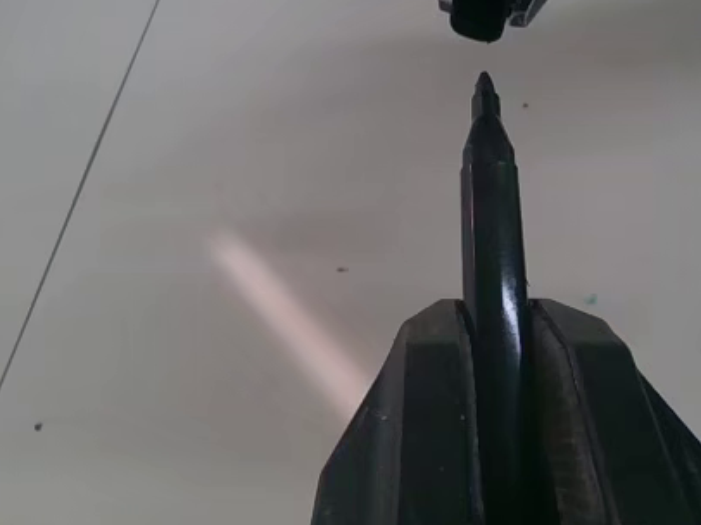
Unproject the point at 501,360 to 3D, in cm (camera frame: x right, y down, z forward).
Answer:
(1.9, 1.2, 8.5)

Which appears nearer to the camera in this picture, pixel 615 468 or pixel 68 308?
pixel 615 468

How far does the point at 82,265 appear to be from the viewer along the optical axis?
10.69 inches

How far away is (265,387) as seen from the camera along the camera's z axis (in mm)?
218

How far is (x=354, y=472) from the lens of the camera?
66mm

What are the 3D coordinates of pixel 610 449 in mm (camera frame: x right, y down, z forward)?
(24, 17, 61)

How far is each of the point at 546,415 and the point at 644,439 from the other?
15 mm

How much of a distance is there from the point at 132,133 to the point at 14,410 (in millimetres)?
125

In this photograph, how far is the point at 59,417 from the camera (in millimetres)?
235

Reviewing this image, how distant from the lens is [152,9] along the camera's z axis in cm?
35.7

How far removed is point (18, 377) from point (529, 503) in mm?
221

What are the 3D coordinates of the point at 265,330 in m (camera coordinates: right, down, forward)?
(-0.028, 0.022, 0.230)

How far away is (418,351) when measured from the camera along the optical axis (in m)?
0.076

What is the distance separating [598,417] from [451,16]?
86 millimetres

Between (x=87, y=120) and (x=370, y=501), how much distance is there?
11.69 inches

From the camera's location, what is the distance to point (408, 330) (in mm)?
83

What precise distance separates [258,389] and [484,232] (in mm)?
139

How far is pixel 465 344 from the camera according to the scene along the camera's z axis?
78mm

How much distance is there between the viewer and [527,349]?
8.6cm

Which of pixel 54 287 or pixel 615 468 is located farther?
pixel 54 287

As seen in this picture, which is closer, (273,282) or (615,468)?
(615,468)
